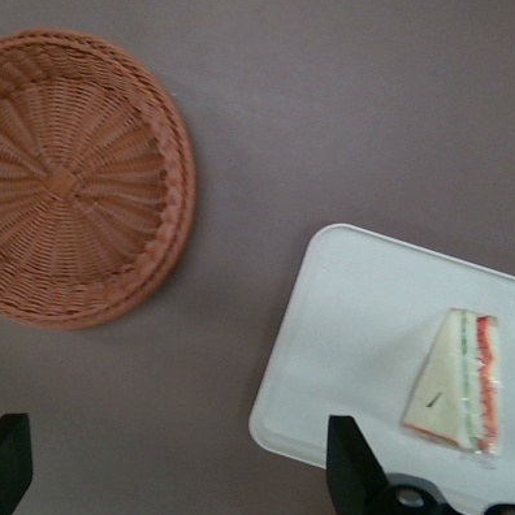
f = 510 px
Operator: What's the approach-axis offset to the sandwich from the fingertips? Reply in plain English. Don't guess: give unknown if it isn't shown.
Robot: The remaining forward travel before the fingers are even with the sandwich is 30.5 centimeters.
